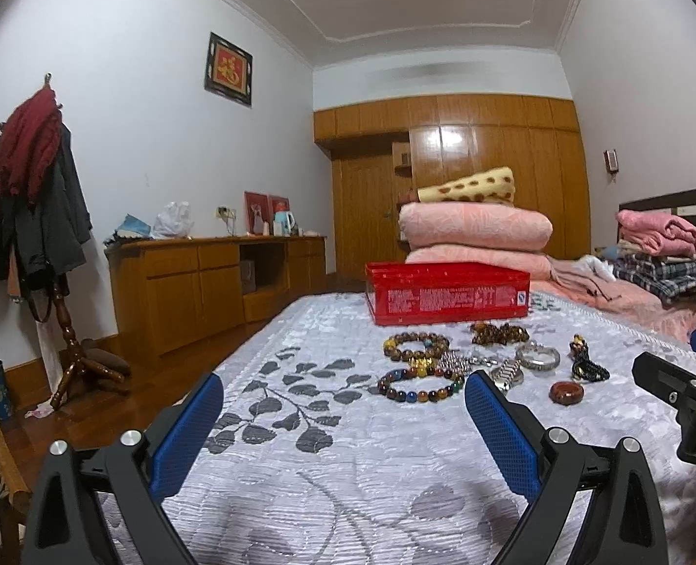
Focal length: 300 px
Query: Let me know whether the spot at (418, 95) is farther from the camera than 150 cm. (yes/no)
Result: yes
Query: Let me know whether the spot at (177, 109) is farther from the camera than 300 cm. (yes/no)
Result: no
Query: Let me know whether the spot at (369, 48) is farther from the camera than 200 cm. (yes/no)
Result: yes
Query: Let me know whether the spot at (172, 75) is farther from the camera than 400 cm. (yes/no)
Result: no
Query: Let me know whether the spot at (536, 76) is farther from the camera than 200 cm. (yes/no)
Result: yes
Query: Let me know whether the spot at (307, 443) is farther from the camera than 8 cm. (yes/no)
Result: yes
